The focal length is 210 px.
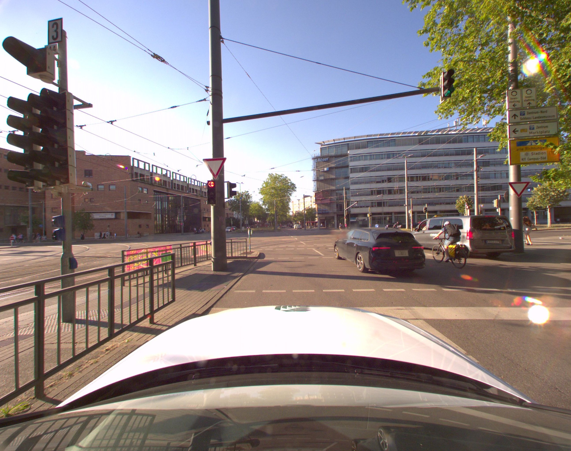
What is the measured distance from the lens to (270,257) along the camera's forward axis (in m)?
10.5

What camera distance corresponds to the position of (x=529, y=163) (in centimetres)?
1000

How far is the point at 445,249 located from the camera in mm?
7869

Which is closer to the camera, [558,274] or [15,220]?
[558,274]

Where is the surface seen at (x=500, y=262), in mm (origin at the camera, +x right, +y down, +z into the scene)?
(8039, 1452, 8125)

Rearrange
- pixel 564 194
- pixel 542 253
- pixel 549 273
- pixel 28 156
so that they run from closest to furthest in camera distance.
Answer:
1. pixel 28 156
2. pixel 549 273
3. pixel 542 253
4. pixel 564 194

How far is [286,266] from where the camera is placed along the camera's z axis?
802 centimetres

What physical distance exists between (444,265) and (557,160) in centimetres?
826

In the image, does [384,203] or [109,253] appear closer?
[109,253]

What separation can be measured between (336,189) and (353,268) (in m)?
57.4

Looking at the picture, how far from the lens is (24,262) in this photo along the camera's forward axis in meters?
12.1

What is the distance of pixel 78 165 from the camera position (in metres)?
3.30

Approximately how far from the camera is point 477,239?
862cm

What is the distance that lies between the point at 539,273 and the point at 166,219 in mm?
72797

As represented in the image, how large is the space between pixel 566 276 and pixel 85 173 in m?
74.7

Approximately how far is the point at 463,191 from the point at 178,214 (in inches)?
3094

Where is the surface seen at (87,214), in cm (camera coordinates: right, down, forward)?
(-4515, -215, 4781)

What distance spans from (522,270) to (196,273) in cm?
1061

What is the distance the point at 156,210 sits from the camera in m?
61.9

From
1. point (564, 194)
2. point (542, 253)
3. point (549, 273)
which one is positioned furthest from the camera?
point (564, 194)

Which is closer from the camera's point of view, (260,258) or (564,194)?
(260,258)

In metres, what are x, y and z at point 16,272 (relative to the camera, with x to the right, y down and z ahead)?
(-11.62, 2.01, 9.10)

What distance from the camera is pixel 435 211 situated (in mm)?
58626
